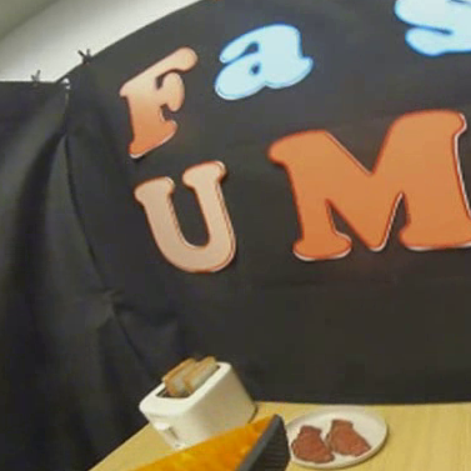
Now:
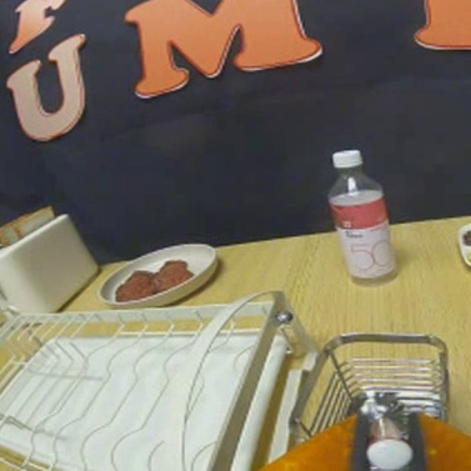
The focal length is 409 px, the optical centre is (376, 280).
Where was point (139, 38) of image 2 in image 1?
[290, 186]
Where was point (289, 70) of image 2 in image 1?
[454, 252]
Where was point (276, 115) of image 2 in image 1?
[440, 292]
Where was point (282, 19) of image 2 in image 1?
[447, 190]
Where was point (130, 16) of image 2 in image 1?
[275, 153]
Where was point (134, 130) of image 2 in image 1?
[291, 286]
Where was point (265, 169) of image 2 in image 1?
[425, 338]
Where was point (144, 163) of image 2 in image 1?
[302, 316]
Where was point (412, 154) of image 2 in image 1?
out of view
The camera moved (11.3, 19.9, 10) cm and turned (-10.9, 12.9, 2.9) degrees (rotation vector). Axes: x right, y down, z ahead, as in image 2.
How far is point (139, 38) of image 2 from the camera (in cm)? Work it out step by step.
Match in image 1: (290, 186)
Lens distortion: too large to triangulate
Depth by eye ≈ 51.4 cm
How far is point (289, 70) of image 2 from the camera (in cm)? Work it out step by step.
Match in image 1: (454, 252)
Lens distortion: too large to triangulate
Depth by eye ≈ 56.9 cm
